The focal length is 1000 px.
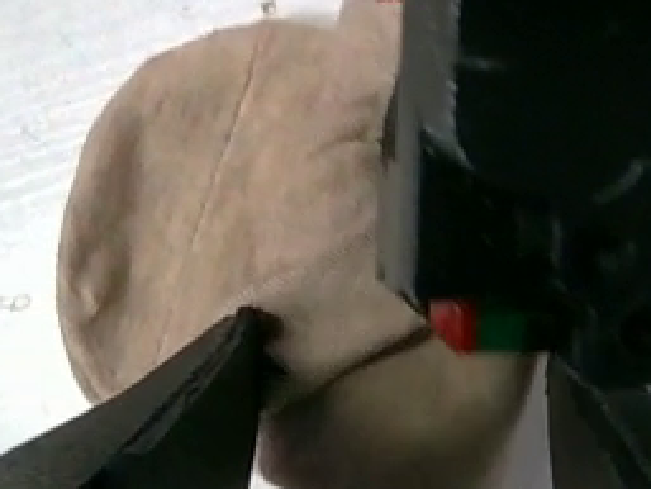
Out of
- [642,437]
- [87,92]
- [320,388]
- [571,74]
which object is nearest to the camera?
[571,74]

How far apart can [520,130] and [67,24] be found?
0.162 m

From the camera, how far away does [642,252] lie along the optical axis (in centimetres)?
6.5

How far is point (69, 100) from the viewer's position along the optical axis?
0.660 ft

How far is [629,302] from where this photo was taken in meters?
0.067

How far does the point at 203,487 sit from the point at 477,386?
4.9 centimetres

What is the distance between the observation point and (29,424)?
198mm

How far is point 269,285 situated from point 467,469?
41 mm

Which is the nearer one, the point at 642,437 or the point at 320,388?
the point at 642,437

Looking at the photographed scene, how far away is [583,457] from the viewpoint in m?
0.103

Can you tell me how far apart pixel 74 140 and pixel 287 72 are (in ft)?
0.169

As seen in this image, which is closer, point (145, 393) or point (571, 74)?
point (571, 74)

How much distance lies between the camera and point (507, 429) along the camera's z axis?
14.8cm

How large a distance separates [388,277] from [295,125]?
100mm

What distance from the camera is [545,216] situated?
0.062 metres

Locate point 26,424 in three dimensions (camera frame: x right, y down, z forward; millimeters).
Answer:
(-57, 34, 198)

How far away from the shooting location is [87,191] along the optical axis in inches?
7.18

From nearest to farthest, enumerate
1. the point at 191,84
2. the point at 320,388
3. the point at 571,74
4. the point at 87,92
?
the point at 571,74 < the point at 320,388 < the point at 191,84 < the point at 87,92

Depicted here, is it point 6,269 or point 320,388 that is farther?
point 6,269

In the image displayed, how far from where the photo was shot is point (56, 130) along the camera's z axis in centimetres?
20.1

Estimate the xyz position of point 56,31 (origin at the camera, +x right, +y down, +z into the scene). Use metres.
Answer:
(-0.053, -0.042, 0.203)

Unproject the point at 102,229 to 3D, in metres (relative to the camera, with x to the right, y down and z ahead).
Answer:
(-0.039, -0.003, 0.182)
